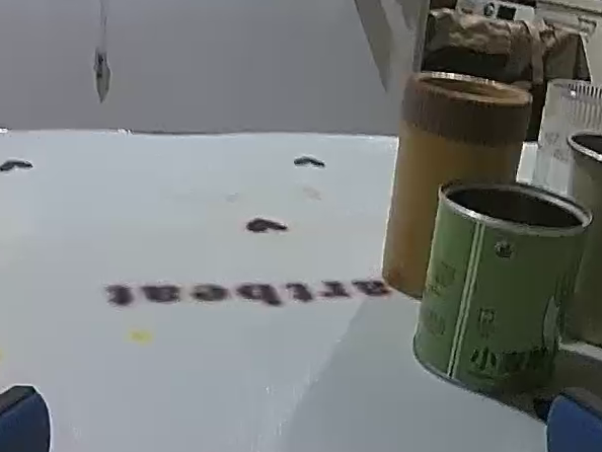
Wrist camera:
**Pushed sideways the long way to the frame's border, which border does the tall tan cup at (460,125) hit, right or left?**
left

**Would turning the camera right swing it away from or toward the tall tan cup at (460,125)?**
toward

